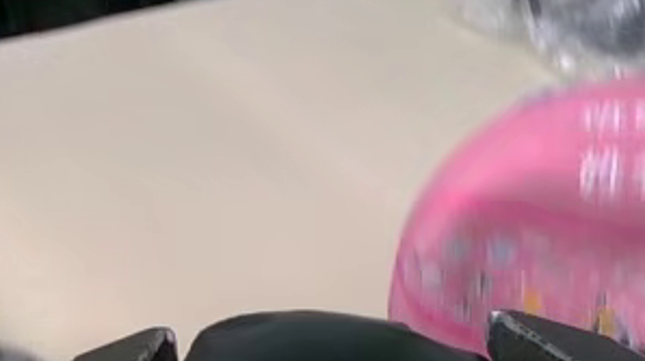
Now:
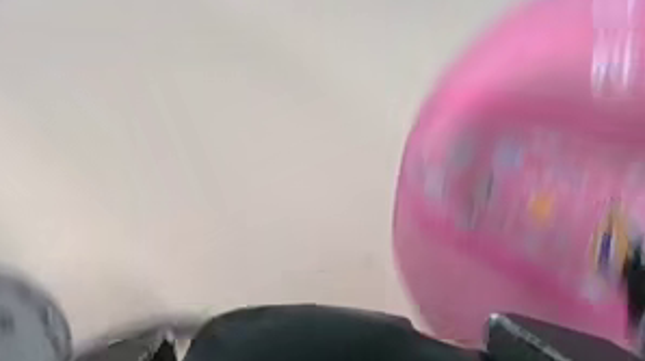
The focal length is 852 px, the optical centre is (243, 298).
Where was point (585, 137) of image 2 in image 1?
[574, 236]
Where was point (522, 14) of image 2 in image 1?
[513, 118]
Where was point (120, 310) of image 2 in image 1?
out of view
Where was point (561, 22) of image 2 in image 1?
[550, 128]
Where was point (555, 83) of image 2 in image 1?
[545, 185]
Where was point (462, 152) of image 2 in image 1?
[457, 247]
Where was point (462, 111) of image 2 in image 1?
[458, 209]
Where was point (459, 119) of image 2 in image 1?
[456, 217]
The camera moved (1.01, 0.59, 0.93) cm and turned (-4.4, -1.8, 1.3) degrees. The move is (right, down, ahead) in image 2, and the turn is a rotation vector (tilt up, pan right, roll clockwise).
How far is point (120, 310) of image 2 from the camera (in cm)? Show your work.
Match in image 1: out of view, so can't triangulate
Estimated depth ≈ 37.8 cm
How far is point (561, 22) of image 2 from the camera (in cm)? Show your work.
Match in image 1: (550, 128)
Lens distortion: small
Without the rotation = (550, 128) rotated by (4.4, 1.8, -1.3) degrees = (582, 49)
Parallax in y = 49 − 22 = 27 px
Pixels from centre = 49 − 298 = -249 px
Depth = (focal length × move down − pixels from centre × move ahead) / parallax = (852 × 0.59 − (-249) × 0.93) / 27 = (502.68 − (-231.57)) / 27 = 734.25 / 27 = 27.2 cm
